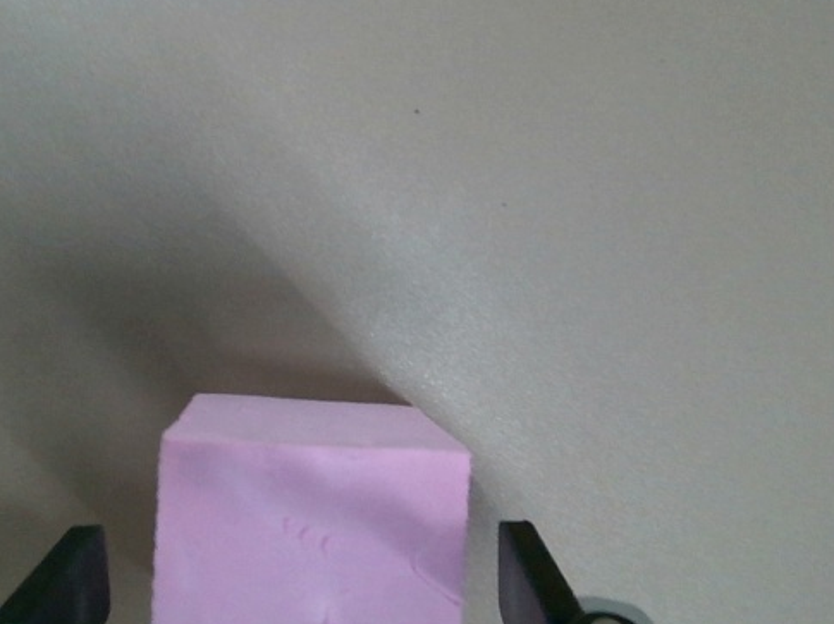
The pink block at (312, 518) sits 39 mm from the gripper's fingertips.
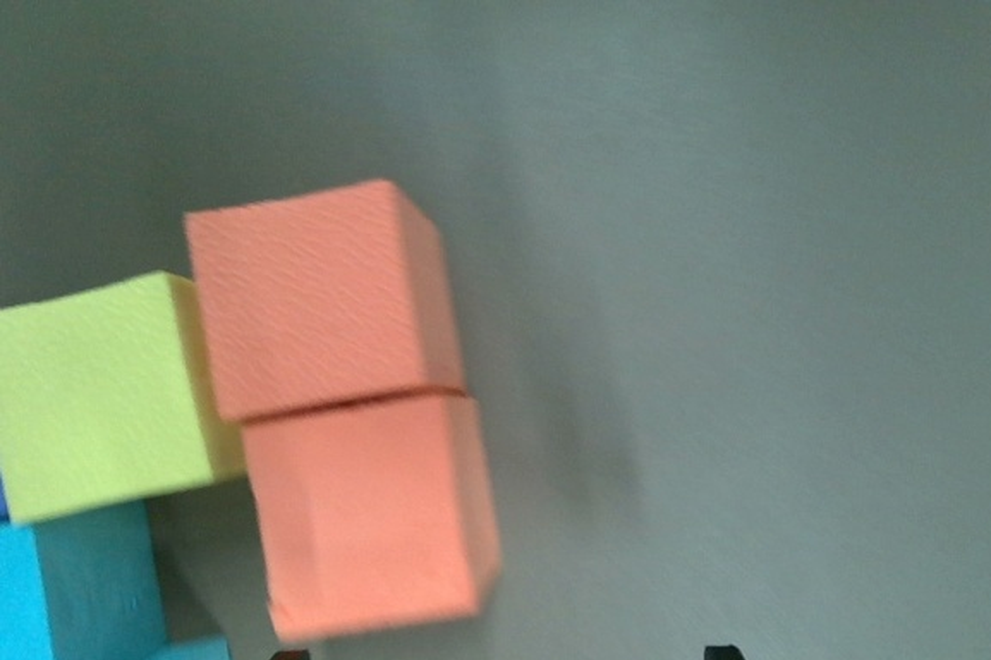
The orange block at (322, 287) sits 109 mm from the gripper's fingertips.
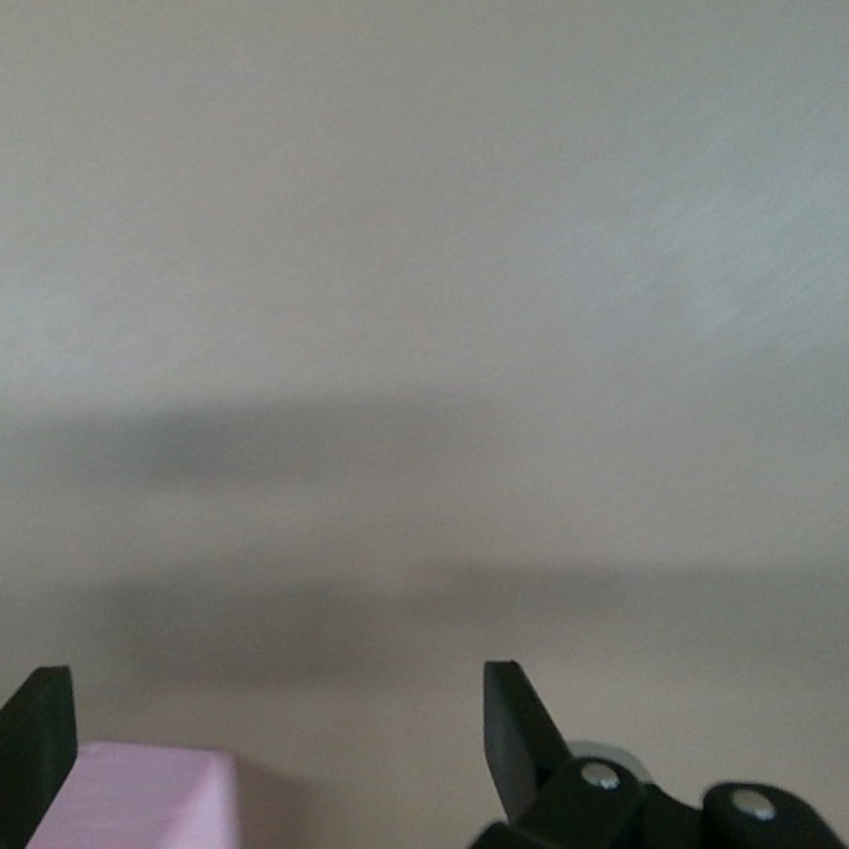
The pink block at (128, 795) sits 135 mm from the gripper's fingertips.
